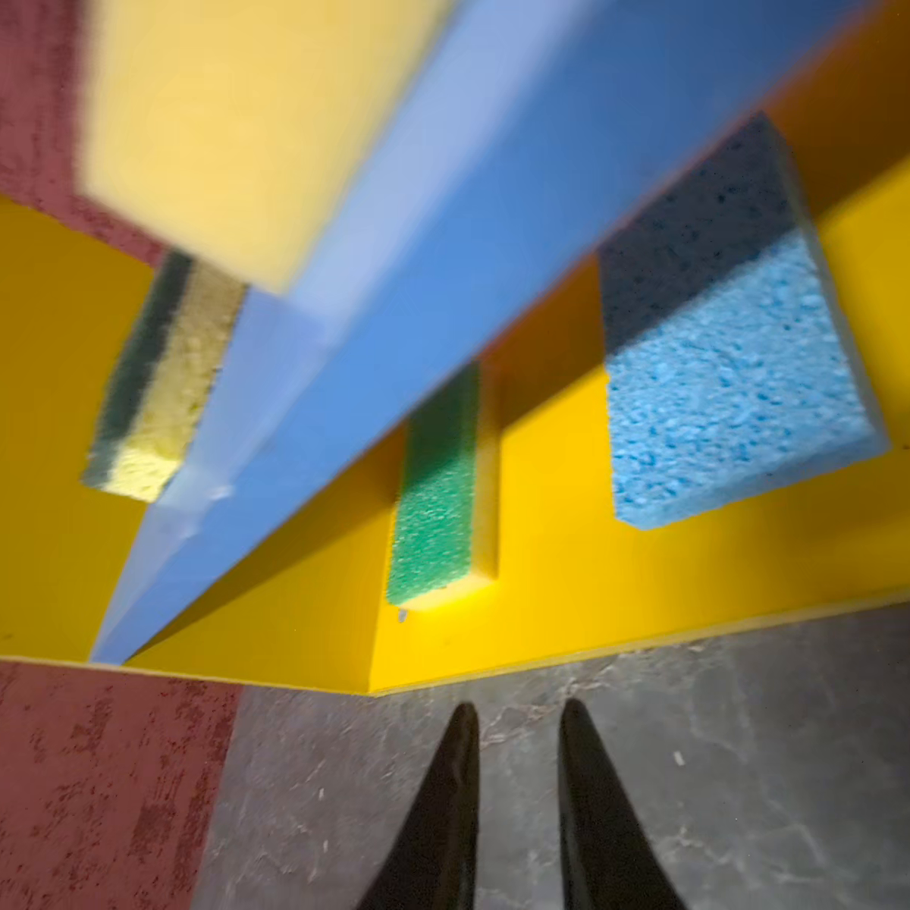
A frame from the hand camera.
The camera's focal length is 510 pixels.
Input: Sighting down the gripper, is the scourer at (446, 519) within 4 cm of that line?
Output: No
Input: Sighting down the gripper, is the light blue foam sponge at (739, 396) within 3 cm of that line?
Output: No
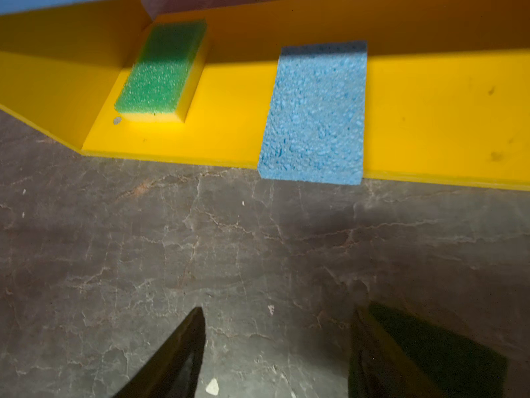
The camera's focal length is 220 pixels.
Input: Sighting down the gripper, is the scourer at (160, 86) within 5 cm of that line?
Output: No
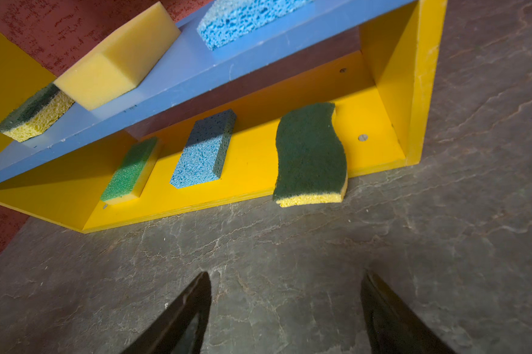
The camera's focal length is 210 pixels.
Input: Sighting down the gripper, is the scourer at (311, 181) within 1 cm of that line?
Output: No
